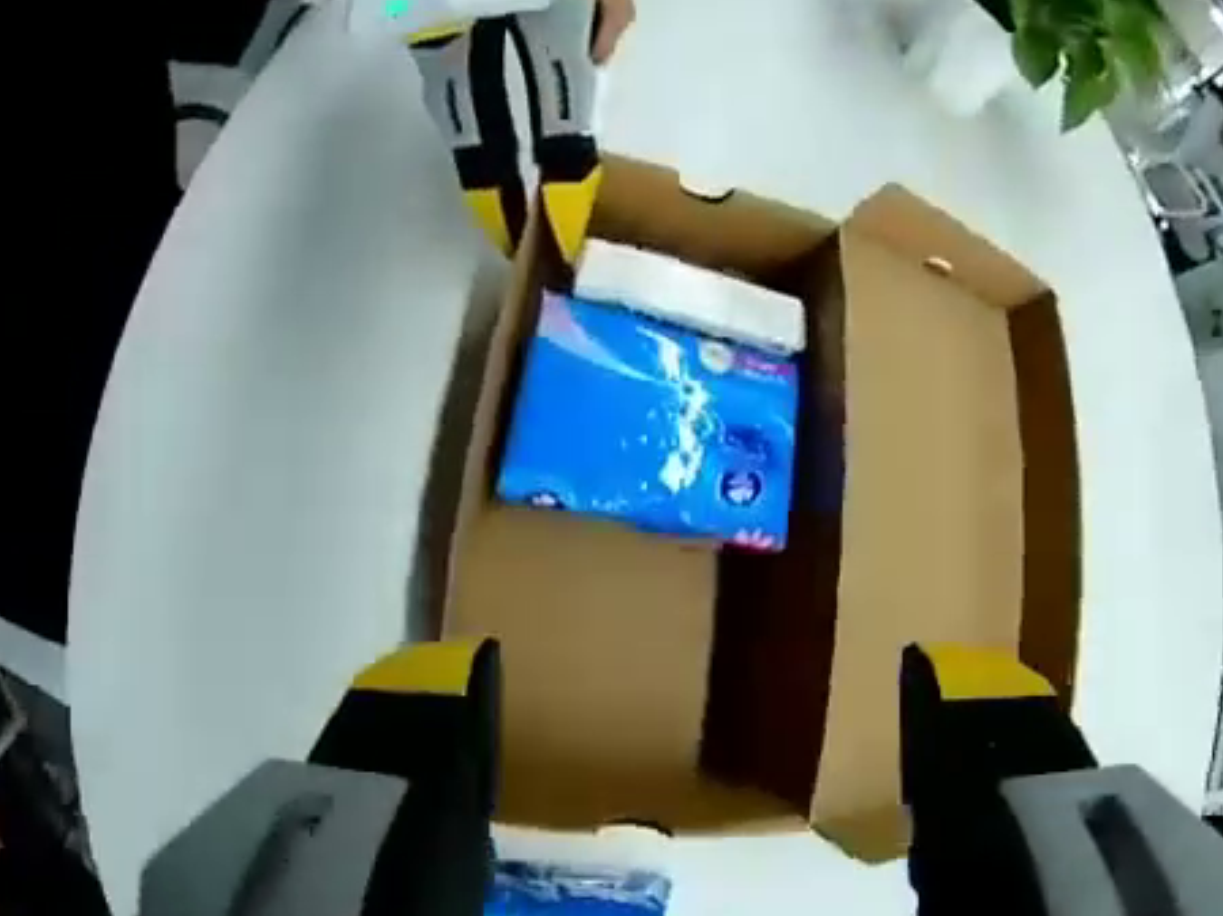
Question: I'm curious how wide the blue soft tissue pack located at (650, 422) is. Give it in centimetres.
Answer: 13

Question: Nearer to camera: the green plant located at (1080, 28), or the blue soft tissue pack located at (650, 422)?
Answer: blue soft tissue pack

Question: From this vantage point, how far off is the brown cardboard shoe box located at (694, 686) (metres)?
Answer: 0.28

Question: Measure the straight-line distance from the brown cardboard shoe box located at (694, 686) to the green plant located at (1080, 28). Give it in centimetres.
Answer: 66

